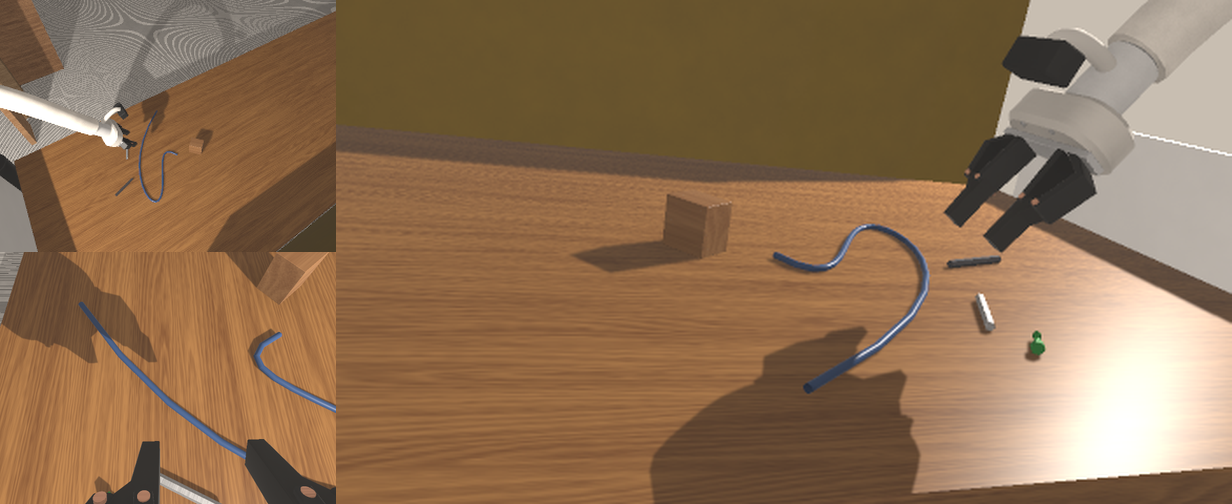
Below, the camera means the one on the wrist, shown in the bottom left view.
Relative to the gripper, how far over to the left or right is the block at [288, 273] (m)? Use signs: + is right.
0.108
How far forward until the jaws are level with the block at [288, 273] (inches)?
5.0
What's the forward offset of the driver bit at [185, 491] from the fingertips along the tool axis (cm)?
3.4
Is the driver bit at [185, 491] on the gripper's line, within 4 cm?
No
